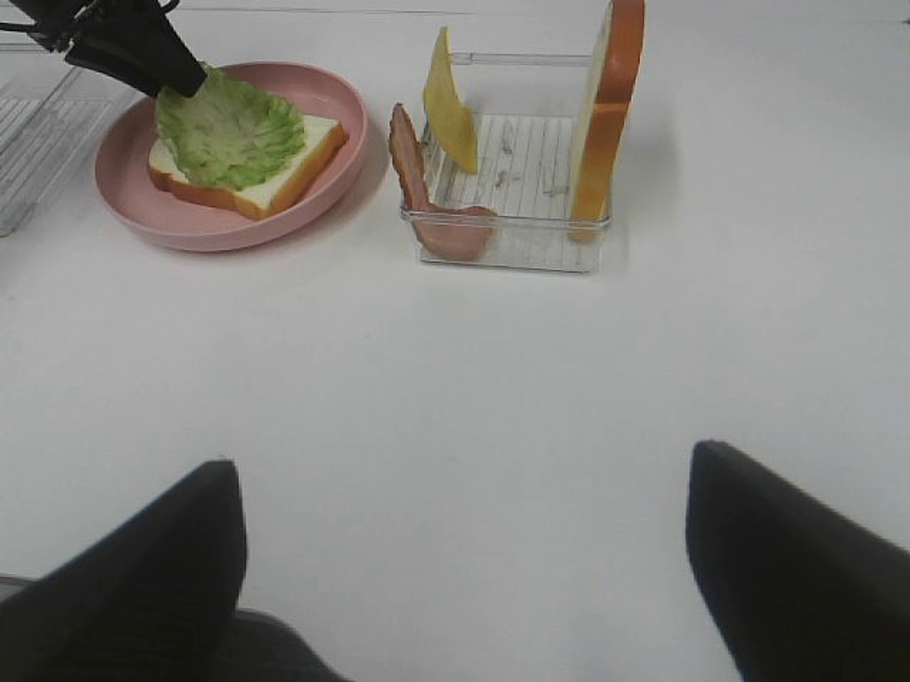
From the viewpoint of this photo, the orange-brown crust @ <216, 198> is 52 centimetres away.
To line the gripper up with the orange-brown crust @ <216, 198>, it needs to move 16 centimetres to the left.
